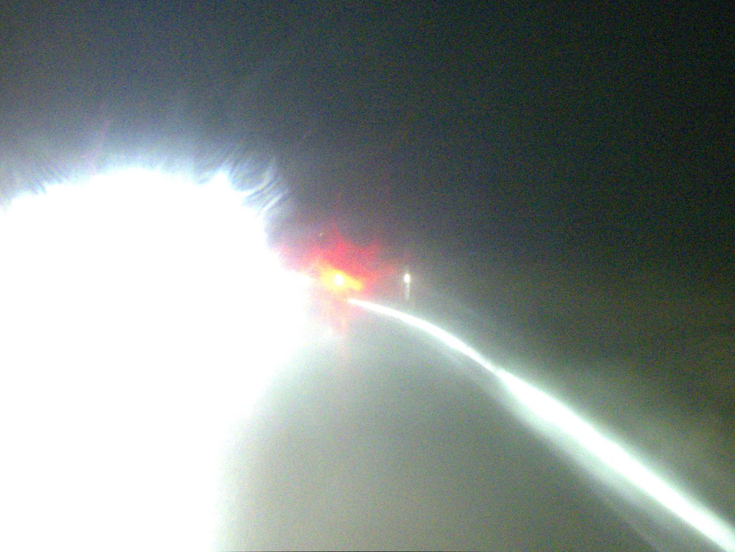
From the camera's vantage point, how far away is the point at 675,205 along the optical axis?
32.6 metres

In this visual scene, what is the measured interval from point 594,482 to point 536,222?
3303 centimetres

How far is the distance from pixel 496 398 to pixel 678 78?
15.0 meters

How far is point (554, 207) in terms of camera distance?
42.6 meters

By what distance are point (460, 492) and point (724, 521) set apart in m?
2.14

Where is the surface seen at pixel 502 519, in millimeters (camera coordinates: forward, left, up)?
(9073, -778, -1390)

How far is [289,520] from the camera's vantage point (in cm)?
919

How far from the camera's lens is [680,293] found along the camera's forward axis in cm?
2888

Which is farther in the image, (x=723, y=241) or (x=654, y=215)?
(x=654, y=215)

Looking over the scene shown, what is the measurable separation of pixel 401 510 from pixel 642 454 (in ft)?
7.49

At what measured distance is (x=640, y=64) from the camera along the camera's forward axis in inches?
1267

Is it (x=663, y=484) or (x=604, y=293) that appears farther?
(x=604, y=293)

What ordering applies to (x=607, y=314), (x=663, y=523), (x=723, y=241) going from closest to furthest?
(x=663, y=523) < (x=607, y=314) < (x=723, y=241)

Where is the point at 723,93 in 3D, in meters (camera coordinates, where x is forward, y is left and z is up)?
(28.94, -6.53, 3.33)

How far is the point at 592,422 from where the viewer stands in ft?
44.4

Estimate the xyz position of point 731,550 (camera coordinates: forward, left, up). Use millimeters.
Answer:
(7996, -1839, -1379)

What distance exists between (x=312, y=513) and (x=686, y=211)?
24473 mm

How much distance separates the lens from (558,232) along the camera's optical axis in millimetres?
42872

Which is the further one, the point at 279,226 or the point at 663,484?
the point at 279,226

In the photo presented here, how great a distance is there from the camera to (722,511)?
863 cm

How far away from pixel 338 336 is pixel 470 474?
14356 millimetres

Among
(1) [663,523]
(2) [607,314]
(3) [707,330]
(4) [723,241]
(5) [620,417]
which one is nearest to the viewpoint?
(1) [663,523]

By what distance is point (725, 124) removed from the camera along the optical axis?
93.0 feet
